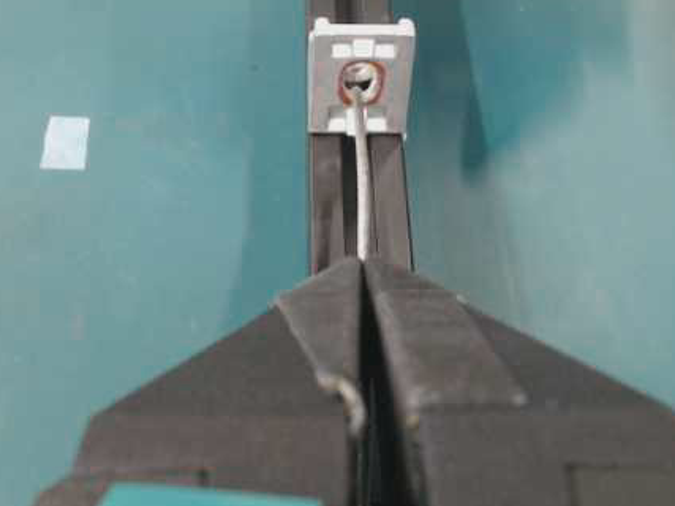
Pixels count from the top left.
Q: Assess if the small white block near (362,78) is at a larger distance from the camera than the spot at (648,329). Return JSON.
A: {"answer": false}
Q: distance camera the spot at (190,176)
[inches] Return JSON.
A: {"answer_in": 9.9}
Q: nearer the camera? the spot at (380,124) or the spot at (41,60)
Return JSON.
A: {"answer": "spot at (380,124)"}
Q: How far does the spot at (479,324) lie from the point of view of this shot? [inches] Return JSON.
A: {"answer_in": 4.4}
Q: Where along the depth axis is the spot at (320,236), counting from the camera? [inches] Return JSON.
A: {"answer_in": 7.8}
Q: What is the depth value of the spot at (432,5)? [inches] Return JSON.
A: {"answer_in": 11.8}
